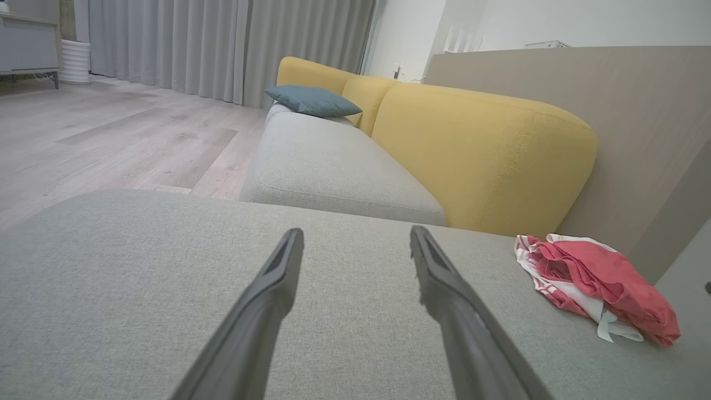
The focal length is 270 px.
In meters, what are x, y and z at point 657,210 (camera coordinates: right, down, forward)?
(0.711, -0.004, 0.601)

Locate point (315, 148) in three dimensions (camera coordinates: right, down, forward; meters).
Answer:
(-0.133, -0.214, 0.904)

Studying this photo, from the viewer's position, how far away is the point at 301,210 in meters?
0.490

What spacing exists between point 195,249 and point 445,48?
198.4cm

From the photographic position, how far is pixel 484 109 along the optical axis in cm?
79.7

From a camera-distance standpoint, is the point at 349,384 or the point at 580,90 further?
the point at 580,90

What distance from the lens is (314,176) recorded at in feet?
2.302

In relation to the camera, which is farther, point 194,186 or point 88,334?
point 194,186

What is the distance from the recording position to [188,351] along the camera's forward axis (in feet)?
0.682

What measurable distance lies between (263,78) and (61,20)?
1880 millimetres

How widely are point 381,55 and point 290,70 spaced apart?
3.119 feet

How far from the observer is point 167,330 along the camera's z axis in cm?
21.8

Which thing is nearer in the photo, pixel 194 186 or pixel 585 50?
pixel 585 50

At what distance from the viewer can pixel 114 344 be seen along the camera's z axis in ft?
0.651

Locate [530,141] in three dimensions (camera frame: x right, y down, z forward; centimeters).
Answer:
(43.0, -17.5, 65.8)

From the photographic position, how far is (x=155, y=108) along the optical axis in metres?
2.270

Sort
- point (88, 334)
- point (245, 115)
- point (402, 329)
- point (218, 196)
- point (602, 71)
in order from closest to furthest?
point (88, 334)
point (402, 329)
point (602, 71)
point (218, 196)
point (245, 115)

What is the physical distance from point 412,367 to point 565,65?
3.599 feet

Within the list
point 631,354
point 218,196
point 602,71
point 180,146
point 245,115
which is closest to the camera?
point 631,354

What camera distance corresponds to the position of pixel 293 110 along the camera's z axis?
1665 mm

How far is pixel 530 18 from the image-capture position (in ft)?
4.479

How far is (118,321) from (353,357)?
197 mm

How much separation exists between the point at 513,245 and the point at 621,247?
14.75 inches
